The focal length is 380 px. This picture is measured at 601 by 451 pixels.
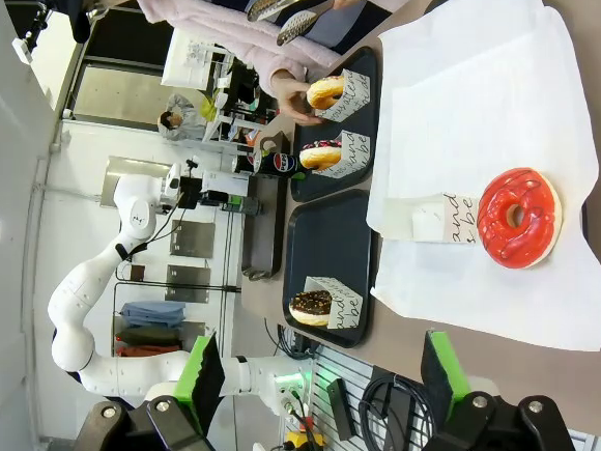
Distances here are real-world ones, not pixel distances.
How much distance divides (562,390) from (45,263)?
139.50 inches

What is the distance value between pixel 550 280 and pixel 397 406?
1.549 feet

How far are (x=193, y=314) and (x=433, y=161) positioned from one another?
292.6 cm

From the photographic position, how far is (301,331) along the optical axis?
0.695 m

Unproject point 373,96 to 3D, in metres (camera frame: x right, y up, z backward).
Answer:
(0.111, 0.197, -0.548)

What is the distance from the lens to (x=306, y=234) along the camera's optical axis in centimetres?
71.0

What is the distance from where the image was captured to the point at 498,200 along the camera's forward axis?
0.309 m

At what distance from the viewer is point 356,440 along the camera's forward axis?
0.755 metres

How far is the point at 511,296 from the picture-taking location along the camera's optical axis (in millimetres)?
309

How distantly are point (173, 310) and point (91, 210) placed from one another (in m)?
1.122

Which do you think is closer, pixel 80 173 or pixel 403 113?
pixel 403 113

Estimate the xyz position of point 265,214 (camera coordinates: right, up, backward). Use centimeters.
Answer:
(-7.8, 2.6, -85.1)

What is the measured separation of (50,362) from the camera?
8.993ft

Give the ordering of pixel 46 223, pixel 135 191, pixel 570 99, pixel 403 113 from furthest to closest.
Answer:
1. pixel 46 223
2. pixel 135 191
3. pixel 403 113
4. pixel 570 99

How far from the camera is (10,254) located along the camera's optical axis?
2.281 m

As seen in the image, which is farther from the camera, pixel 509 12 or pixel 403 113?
pixel 403 113

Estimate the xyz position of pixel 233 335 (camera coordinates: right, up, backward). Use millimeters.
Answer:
(-578, -944, -3132)

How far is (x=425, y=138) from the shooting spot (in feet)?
1.400

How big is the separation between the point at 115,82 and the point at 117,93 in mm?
120

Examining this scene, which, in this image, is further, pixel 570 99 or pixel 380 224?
pixel 380 224

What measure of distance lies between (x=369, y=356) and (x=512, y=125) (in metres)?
0.372

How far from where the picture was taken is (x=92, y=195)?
2941 millimetres

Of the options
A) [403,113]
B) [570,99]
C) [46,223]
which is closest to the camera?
[570,99]
